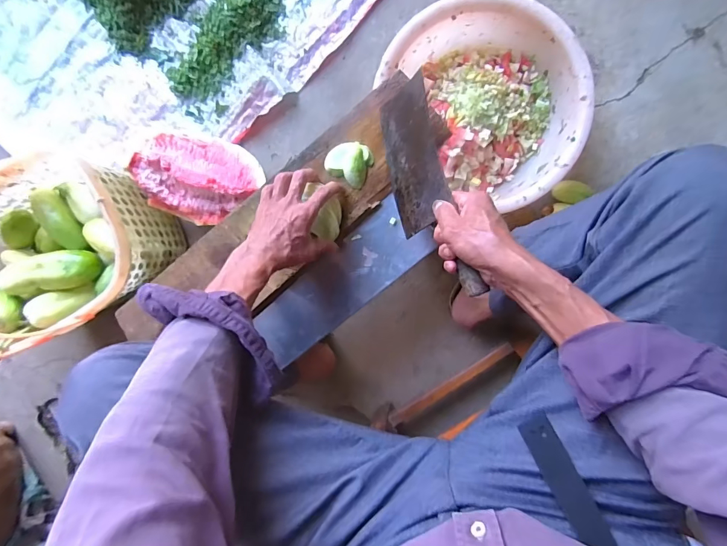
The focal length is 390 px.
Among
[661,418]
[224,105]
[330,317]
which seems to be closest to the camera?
[661,418]

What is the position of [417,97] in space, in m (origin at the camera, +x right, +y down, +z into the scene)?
(0.069, -0.226, 0.488)

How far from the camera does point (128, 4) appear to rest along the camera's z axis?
81.4 cm

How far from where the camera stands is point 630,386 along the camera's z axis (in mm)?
310

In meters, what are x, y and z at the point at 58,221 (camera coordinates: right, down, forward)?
(-0.585, -0.102, 0.771)

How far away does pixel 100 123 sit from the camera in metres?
0.892

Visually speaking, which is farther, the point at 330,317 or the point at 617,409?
the point at 330,317

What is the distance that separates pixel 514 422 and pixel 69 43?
1173mm

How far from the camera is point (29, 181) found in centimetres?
74.7

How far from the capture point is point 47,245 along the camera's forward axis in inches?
31.77

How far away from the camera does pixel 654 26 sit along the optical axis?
69.3 centimetres

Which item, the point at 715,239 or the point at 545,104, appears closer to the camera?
the point at 715,239

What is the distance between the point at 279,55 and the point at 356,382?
0.723 metres

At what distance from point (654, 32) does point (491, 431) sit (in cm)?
79.2

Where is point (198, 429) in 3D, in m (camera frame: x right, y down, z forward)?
(-0.134, 0.126, 0.335)

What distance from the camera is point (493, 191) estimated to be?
29.41 inches

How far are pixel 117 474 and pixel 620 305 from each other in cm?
44.0

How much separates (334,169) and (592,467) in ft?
1.584

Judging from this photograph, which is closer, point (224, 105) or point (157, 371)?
point (157, 371)

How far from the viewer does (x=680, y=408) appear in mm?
297

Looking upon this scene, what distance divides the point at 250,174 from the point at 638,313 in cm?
67.1

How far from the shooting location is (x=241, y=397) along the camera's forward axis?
42.8 cm

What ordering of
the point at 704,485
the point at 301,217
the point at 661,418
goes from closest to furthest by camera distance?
the point at 704,485 → the point at 661,418 → the point at 301,217
